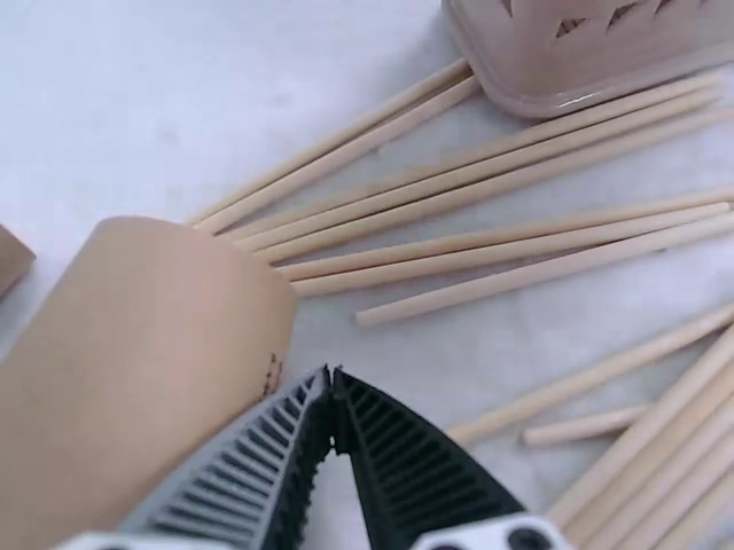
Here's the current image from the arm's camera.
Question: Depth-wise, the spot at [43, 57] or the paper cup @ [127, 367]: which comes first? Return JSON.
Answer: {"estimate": "paper cup @ [127, 367]"}

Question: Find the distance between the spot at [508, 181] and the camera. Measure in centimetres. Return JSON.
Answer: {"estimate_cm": 18.0}

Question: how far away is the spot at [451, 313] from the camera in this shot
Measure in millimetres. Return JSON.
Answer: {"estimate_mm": 168}

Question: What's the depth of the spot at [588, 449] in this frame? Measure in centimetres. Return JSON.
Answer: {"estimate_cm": 14.7}

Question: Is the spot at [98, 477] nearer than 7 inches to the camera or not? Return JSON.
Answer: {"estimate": true}

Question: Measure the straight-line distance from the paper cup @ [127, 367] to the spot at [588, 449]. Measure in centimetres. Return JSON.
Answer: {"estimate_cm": 12.3}

